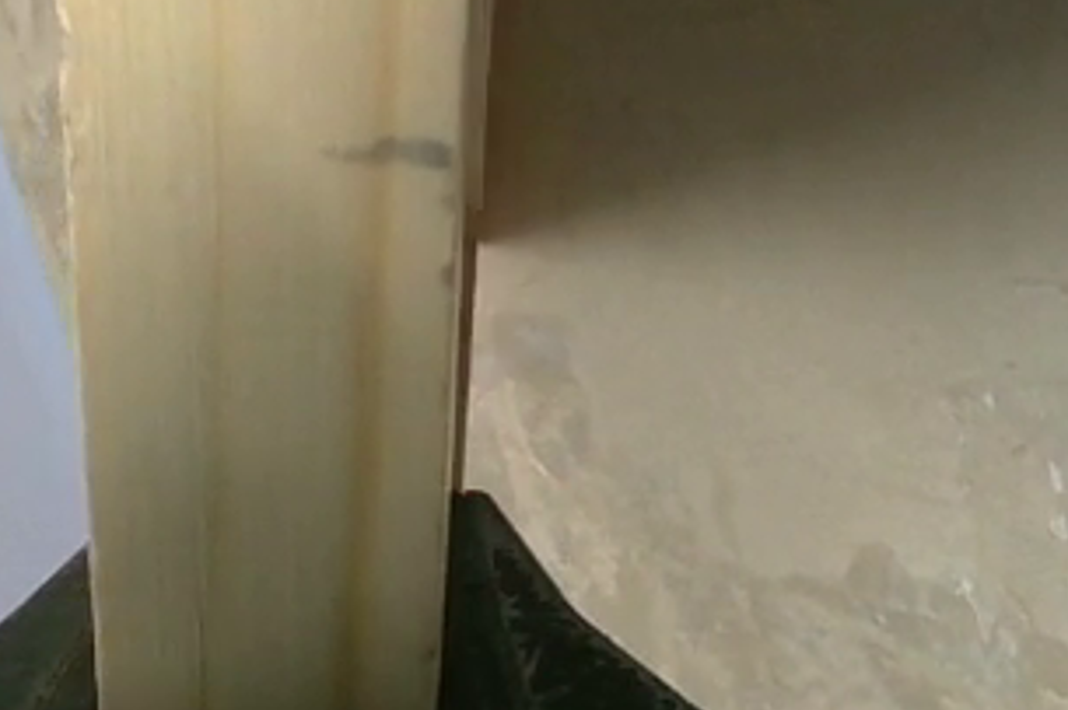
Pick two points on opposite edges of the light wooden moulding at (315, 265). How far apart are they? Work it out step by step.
Physical size ≈ 2.1 cm
Endpoints: (71, 265), (467, 265)
Size in the image = 467 − 71 = 396 px
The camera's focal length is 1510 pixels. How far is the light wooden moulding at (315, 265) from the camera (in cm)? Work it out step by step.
Distance from the camera = focal length × physical size / size in the image = 1510 × 2.1 / 396 = 8.0 cm
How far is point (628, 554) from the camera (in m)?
0.417
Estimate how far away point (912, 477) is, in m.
0.340
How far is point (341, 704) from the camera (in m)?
0.094
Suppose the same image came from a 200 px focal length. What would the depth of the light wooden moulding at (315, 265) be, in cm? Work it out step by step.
Distance from the camera = focal length × physical size / size in the image = 200 × 2.1 / 396 = 1.1 cm
